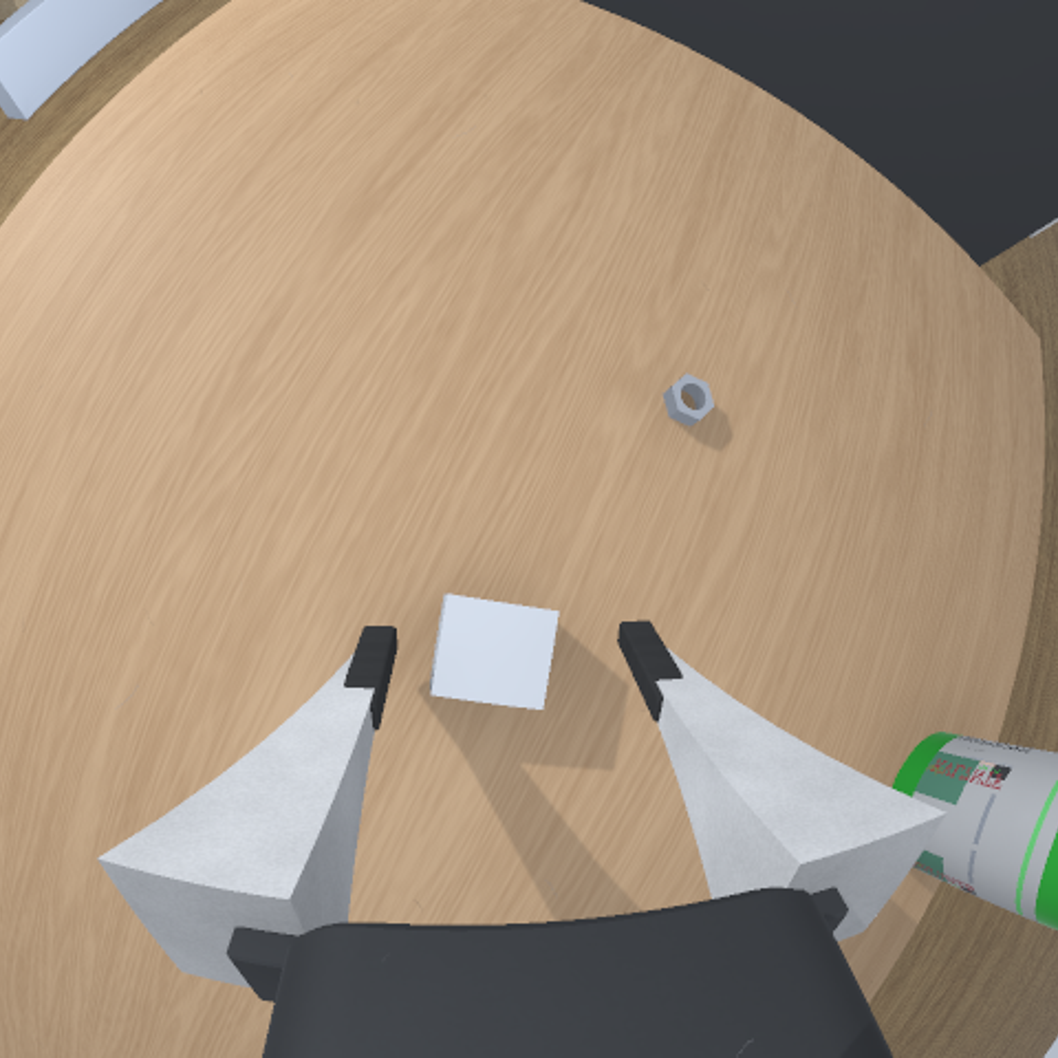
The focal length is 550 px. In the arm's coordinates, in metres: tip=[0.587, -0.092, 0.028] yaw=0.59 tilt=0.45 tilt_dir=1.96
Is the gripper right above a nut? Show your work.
Nut: at (695, 393)
Spot straight below the gripper: (500, 632)
Offset right in the image ≈ 0.076 m
Offset up in the image ≈ 0.085 m
Image right, in the arm's axes = (cos(yaw), sin(yaw)) = (cos(0.59), sin(0.59)) = (0.831, 0.556)
Image up, in the arm's axes = (-sin(yaw), cos(yaw)) = (-0.556, 0.831)
Move = offset right × image right + offset up × image up = 0.076 × (0.831, 0.556) + 0.085 × (-0.556, 0.831) = (0.016, 0.113) m
Goal = tip + move = (0.587, -0.092) + (0.016, 0.113) = (0.603, 0.021) m
Distance to move = √(0.016² + 0.113²) = 0.114 m
Lined up (within 0.02 m)? 0.114 ≥ 0.02, so no
